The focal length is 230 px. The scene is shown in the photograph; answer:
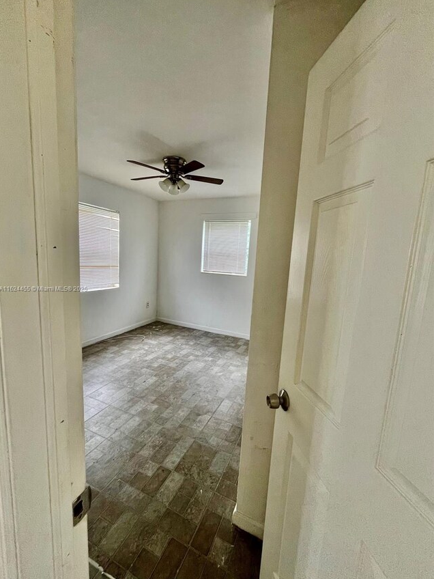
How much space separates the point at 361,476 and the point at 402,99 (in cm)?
75

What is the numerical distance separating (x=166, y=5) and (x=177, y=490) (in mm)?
2569

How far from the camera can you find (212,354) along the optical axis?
3570 mm

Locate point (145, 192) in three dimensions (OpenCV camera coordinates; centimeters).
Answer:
(-127, -172, 405)

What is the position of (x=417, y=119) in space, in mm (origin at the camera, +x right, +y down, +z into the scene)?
(345, -294, 393)

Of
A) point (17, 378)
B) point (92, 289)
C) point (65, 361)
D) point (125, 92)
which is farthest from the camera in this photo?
point (92, 289)

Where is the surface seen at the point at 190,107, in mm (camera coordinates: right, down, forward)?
(-190, -1314, 1641)

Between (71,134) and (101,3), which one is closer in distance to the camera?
(71,134)

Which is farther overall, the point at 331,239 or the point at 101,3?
the point at 101,3

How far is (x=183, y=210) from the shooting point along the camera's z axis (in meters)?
4.44

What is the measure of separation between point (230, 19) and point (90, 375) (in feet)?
10.7

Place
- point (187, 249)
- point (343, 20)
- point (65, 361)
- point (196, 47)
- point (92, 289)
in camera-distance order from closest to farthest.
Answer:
point (65, 361) < point (343, 20) < point (196, 47) < point (92, 289) < point (187, 249)

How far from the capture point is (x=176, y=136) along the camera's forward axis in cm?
206

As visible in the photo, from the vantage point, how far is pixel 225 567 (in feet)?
3.65

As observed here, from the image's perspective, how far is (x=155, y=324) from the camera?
478 cm

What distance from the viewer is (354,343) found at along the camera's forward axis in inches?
20.3

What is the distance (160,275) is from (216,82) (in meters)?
3.82

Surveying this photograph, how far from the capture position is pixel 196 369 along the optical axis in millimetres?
3075

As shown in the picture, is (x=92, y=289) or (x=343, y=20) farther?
(x=92, y=289)

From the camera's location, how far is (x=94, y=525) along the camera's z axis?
1265 mm

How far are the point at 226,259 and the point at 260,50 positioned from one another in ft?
10.2

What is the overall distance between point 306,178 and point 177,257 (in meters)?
4.06

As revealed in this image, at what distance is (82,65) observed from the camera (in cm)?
131
